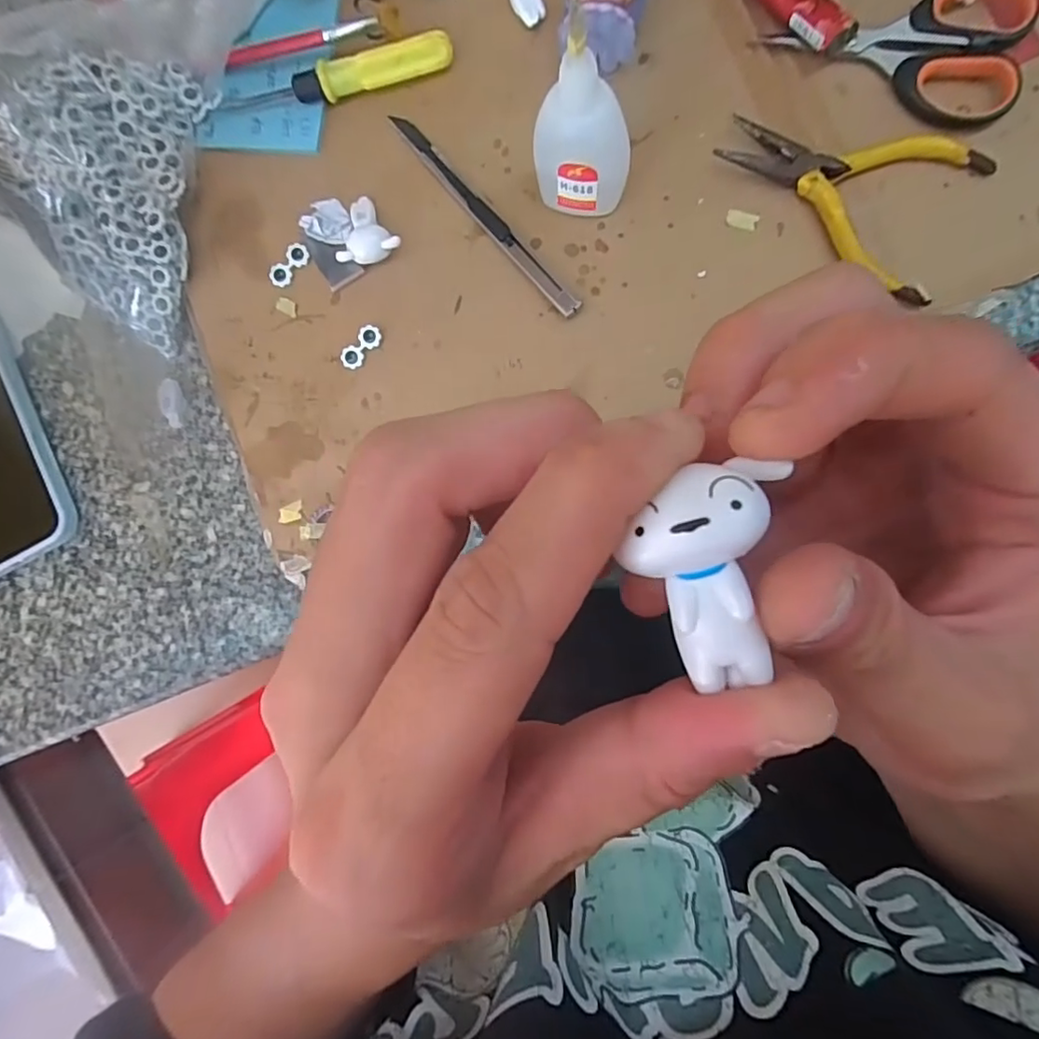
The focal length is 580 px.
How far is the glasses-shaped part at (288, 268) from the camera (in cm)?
32.2
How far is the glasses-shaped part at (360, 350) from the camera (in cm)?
31.4
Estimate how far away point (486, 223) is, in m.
0.303
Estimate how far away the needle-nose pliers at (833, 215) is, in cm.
28.0
